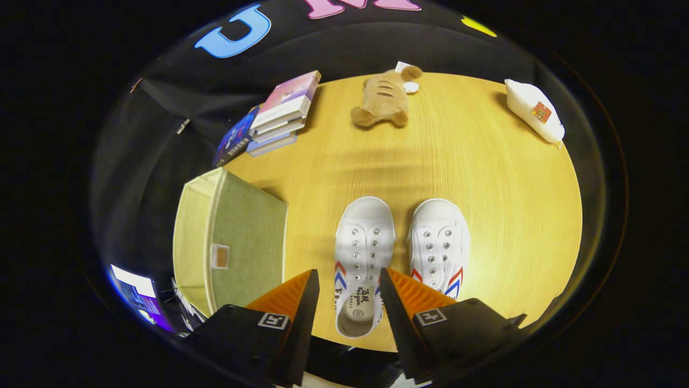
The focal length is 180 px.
measured depth of the surface at (228, 216) (metres) = 0.213
measured depth of the brown plush toy at (385, 99) (metres) = 0.301
measured depth of the pale green fabric storage box at (237, 242) (metres) = 0.223
measured depth of the surface at (292, 307) (metres) = 0.080
measured depth of the wooden table at (485, 178) (metres) = 0.236
measured depth of the surface at (253, 241) (metres) = 0.258
closer: the surface at (275, 307) or the surface at (262, 143) = surface at (275, 307)
